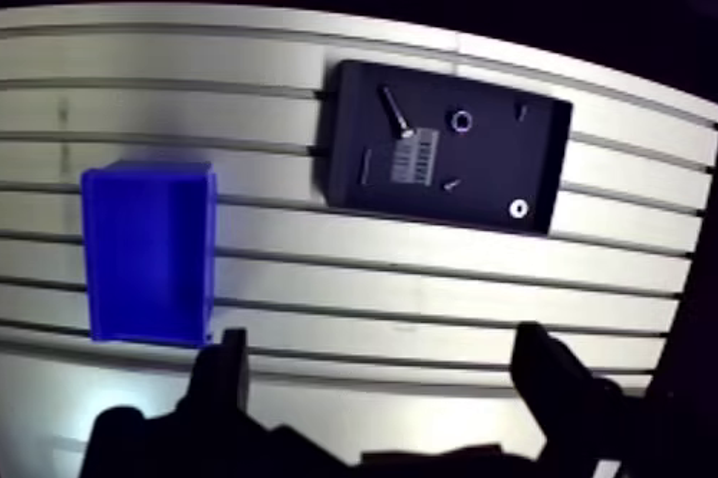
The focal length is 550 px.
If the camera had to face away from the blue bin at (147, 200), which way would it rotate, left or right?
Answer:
Right.
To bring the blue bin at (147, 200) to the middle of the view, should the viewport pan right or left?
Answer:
Left.
